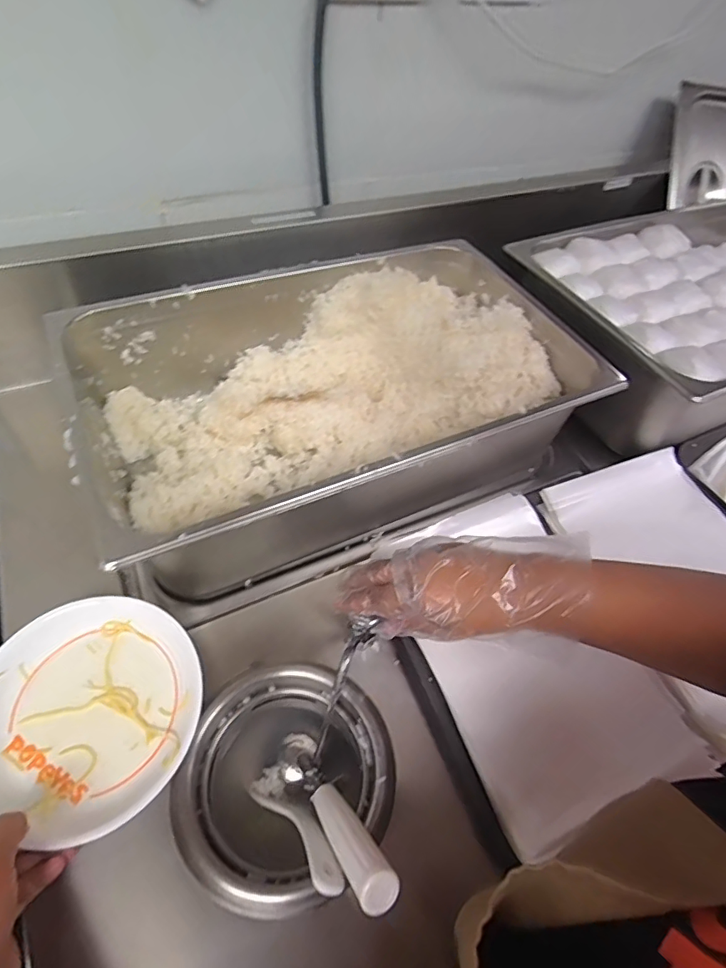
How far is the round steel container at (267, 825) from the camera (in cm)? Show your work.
Opposite edges: (280, 665), (280, 919)
Actual size: about 21.6 cm
Size in the image = 919 - 665 = 254 px
Focal length: about 500 px
Distance from the camera = focal length * actual size / size in the image = 500 * 21.6 / 254 = 42.5 cm
